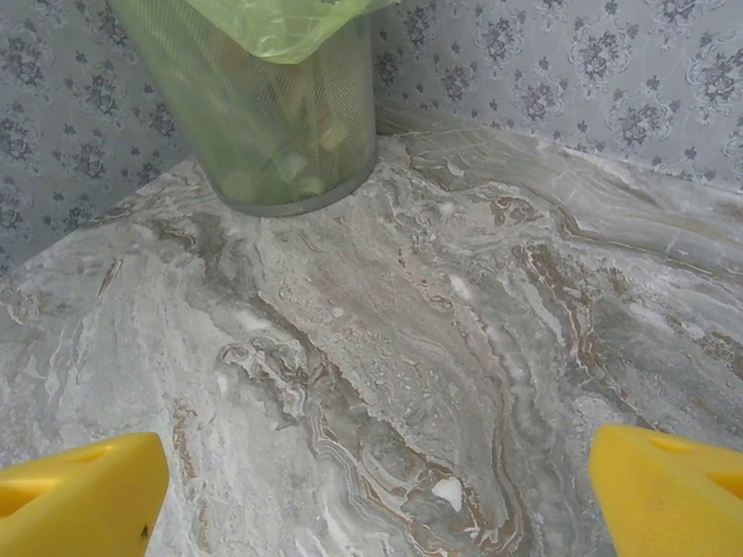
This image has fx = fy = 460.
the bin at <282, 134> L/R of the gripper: left
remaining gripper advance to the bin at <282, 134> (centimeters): 38.4
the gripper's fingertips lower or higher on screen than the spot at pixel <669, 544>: higher
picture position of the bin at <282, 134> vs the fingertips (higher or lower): higher
